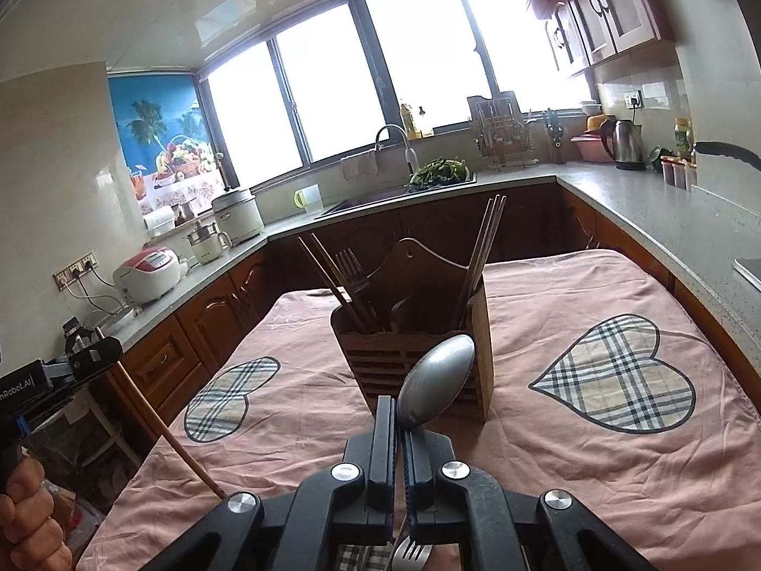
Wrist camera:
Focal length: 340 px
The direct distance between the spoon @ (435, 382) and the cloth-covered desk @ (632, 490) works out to 244 mm.
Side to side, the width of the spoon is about 18 mm.
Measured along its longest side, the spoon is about 40 mm.
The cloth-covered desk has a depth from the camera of 201 mm.
